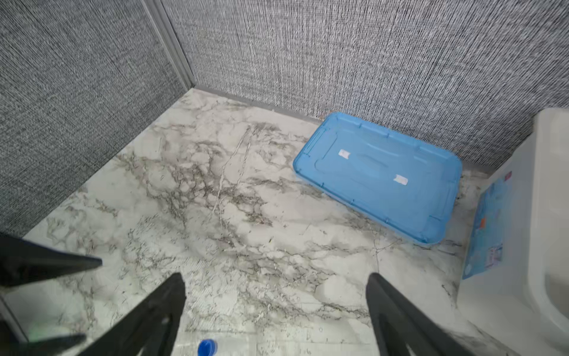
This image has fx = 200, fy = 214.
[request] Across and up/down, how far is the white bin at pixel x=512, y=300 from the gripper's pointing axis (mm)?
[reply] right by 266, down by 134
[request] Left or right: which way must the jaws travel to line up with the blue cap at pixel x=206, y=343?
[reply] left
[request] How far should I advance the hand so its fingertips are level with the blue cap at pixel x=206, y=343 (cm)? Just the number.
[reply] 4.8
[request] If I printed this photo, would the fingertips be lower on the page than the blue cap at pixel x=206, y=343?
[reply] no
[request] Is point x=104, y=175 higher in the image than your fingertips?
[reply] yes
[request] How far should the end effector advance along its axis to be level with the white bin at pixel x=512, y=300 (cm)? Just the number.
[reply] 7.3
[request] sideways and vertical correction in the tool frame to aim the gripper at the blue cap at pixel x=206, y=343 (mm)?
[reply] left by 71, down by 155
